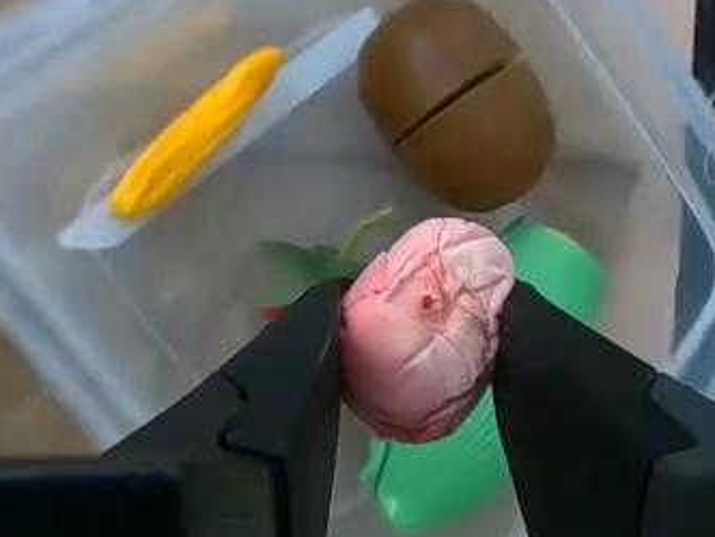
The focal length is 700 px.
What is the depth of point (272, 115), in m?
0.21
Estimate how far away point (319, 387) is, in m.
0.08
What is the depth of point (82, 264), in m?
0.19
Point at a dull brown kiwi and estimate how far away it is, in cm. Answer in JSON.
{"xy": [451, 91], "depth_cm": 19.3}
